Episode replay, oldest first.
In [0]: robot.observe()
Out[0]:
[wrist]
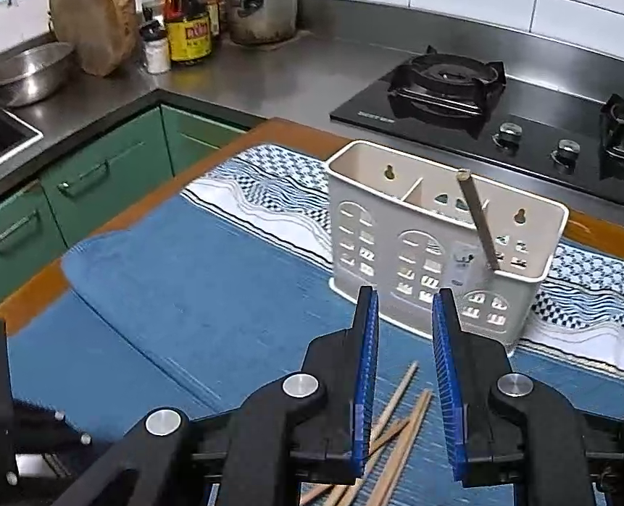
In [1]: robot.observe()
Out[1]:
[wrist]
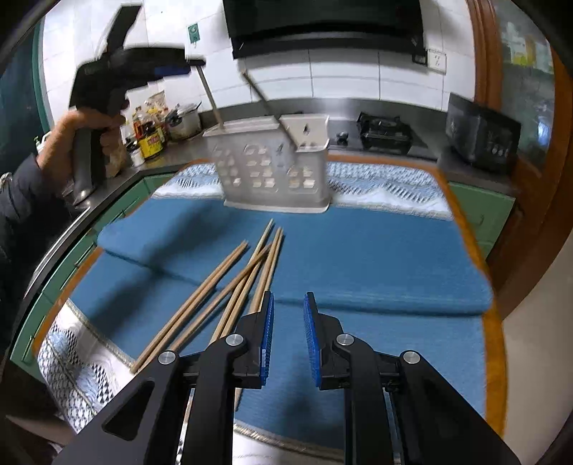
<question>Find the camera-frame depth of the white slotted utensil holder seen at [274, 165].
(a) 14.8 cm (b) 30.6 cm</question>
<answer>b</answer>
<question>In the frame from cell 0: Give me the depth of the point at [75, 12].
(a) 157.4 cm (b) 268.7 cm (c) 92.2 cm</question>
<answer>c</answer>
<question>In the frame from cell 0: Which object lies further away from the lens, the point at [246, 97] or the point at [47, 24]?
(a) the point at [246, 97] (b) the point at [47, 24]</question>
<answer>b</answer>
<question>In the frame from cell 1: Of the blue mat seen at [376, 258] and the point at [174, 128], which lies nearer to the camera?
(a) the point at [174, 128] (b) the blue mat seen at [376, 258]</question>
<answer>b</answer>
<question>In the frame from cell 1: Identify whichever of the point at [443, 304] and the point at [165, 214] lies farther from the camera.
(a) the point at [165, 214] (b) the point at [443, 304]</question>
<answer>a</answer>
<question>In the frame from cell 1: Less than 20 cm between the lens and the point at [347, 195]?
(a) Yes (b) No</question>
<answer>b</answer>
